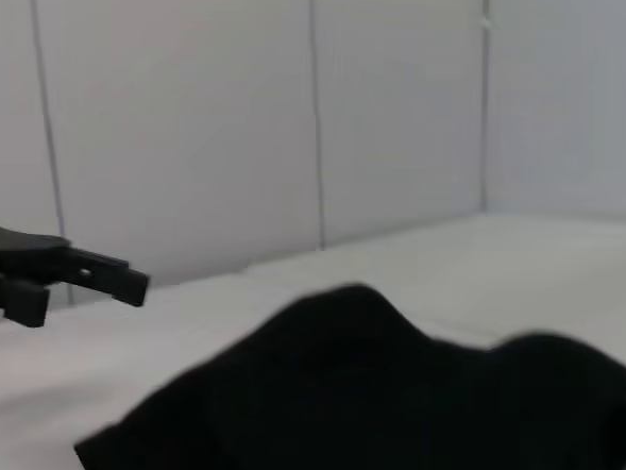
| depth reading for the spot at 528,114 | 115.8 centimetres |
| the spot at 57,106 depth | 79.8 centimetres |
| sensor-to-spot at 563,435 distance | 37.2 centimetres |
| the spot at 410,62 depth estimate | 109.7 centimetres |
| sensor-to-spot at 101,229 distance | 84.4 centimetres |
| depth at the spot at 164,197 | 88.7 centimetres |
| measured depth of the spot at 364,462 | 36.6 centimetres |
